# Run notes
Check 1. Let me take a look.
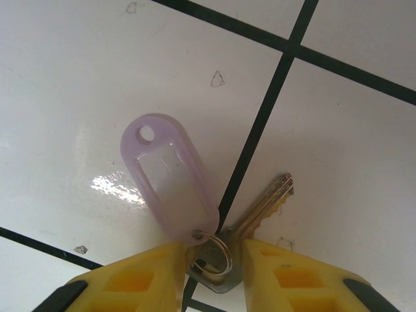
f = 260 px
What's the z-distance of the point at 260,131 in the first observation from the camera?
3.4 inches or so.
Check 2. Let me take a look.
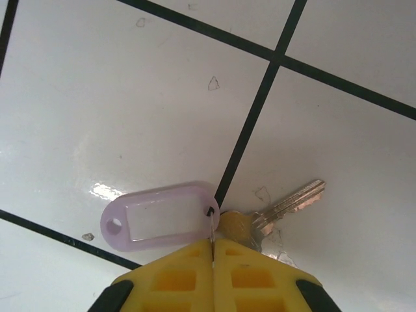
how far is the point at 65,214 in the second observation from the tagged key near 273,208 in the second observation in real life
That's roughly 3.4 inches.
